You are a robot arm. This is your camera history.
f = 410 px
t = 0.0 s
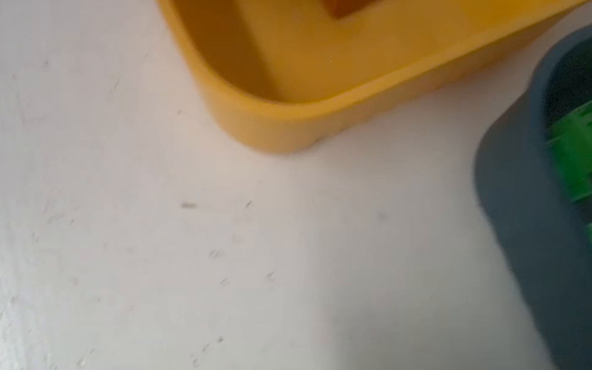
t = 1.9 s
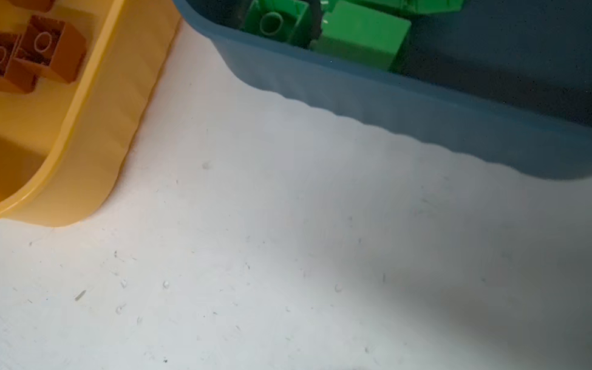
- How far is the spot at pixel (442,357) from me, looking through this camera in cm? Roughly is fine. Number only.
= 20
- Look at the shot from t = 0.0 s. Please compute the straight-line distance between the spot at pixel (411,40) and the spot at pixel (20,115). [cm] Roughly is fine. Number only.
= 23
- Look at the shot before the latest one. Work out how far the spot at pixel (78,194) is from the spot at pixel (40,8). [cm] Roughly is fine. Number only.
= 11
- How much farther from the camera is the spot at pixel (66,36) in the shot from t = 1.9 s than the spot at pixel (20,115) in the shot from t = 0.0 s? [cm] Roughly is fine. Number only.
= 4
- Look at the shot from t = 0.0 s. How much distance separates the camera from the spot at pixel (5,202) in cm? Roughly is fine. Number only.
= 20
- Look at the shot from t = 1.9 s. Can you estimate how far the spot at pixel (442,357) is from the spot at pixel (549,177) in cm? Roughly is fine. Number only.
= 9
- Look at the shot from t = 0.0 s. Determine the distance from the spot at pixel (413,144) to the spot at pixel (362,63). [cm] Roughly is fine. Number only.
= 5
